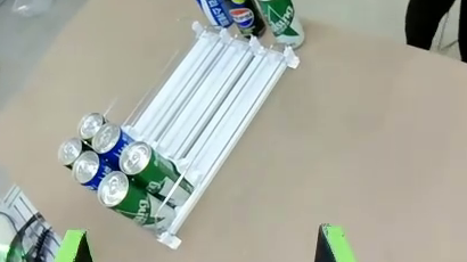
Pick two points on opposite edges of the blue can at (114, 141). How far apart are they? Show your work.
Physical size ≈ 4.9 cm
Endpoints: (101, 157), (123, 132)
Size in the image = √((123 − 101)² + (157 − 132)²) = 33 px
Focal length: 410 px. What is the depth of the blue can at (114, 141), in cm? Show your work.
Distance from the camera = focal length × physical size / size in the image = 410 × 4.9 / 33 = 60.9 cm
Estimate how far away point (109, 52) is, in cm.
95.6
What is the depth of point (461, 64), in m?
0.567
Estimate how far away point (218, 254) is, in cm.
58.3
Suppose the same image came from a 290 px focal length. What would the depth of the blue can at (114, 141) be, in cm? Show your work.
Distance from the camera = focal length × physical size / size in the image = 290 × 4.9 / 33 = 43.1 cm
